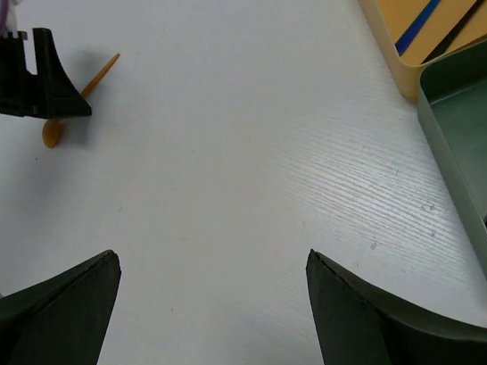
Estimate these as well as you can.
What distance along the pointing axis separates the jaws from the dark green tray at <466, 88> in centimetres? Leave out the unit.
18.9
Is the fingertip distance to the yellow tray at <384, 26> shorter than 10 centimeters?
No
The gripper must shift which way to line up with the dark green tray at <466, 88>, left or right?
right
